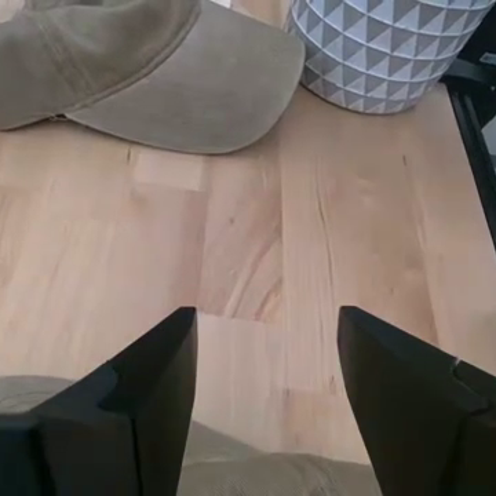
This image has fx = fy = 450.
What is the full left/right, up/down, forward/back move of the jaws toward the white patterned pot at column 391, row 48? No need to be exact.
96 millimetres right; 82 millimetres up; 225 millimetres forward
